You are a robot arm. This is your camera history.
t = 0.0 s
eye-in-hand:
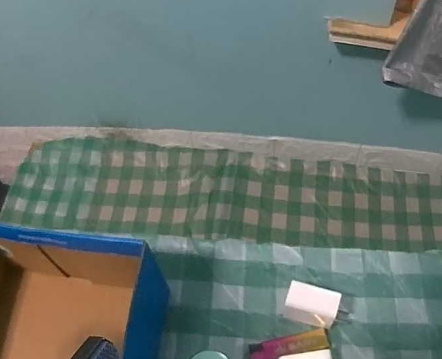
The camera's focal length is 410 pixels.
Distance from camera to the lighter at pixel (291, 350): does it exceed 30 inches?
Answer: no
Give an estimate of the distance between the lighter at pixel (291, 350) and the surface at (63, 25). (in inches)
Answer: 29 inches
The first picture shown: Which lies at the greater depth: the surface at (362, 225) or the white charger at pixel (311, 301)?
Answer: the surface at (362, 225)
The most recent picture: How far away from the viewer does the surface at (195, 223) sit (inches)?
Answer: 34 inches
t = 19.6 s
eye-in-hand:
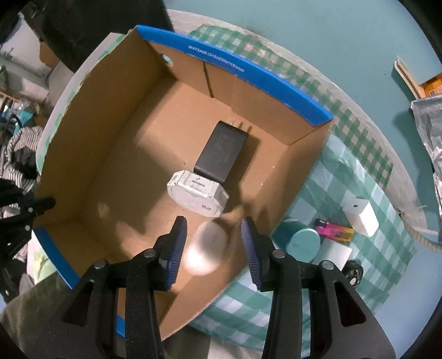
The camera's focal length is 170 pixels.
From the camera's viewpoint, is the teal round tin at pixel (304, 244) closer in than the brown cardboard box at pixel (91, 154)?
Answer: yes
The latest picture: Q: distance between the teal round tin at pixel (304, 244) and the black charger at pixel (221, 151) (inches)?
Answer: 5 inches
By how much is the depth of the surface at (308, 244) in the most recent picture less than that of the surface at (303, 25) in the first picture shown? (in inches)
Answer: 21 inches
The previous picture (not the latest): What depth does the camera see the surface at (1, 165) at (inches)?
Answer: 48 inches
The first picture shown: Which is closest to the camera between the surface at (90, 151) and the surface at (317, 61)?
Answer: the surface at (317, 61)
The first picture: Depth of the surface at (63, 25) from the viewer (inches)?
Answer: 30 inches
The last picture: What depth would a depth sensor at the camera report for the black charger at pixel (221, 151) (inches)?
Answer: 7 inches
